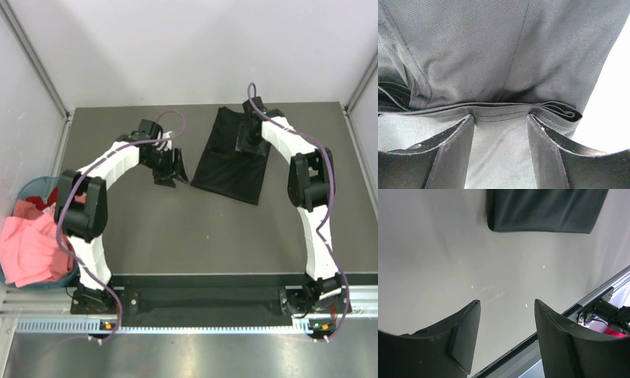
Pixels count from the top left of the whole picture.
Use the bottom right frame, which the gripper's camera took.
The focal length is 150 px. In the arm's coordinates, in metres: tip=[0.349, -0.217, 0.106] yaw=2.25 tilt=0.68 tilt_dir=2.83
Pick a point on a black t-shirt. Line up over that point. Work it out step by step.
Black t-shirt: at (543, 209)
Spot straight below the gripper: (470, 270)
Error right in the image ≈ 0.117 m
Error up in the image ≈ 0.073 m
Image right, in the arm's axes = (cos(yaw), sin(yaw)) = (cos(2.25), sin(2.25)) = (-0.628, 0.778)
Image up, in the arm's axes = (-sin(yaw), cos(yaw)) = (-0.778, -0.628)
Move = error right * image right + error up * image up = 0.117 * (-0.628, 0.778) + 0.073 * (-0.778, -0.628) = (-0.130, 0.045) m
Target = tip + move = (0.349, -0.217) + (-0.130, 0.045) = (0.219, -0.172) m
Distance to move = sqrt((-0.130)^2 + 0.045^2) = 0.138 m
Lined up before the move (within 0.02 m)? 0.138 >= 0.02, so no
